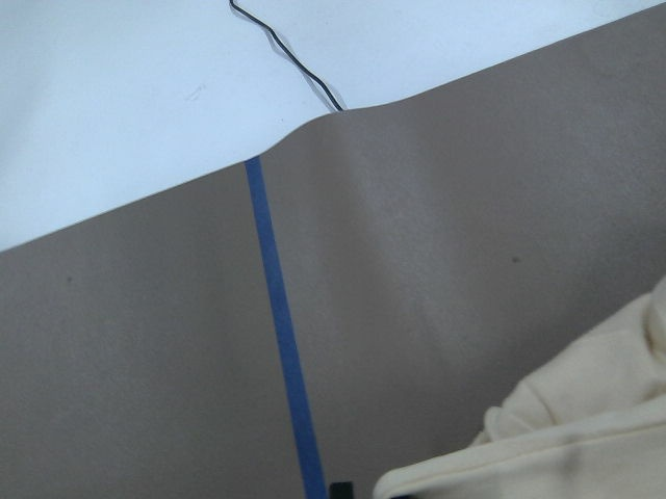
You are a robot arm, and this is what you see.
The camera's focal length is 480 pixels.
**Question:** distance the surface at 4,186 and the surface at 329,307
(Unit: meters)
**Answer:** 0.454m

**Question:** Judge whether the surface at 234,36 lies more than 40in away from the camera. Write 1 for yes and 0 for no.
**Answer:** 0

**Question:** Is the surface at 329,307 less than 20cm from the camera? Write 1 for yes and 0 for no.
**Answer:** 0

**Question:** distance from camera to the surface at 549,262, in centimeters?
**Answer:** 22.8cm

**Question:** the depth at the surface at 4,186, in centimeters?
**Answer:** 51.9cm

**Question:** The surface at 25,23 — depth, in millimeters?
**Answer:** 645mm

